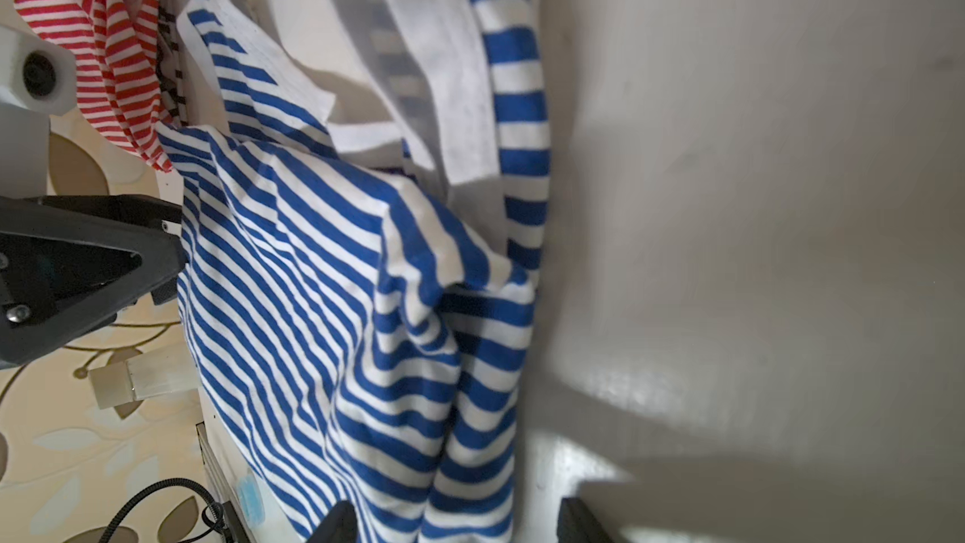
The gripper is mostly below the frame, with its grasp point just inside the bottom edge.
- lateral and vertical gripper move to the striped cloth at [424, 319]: left by 0 inches, up by 2 inches
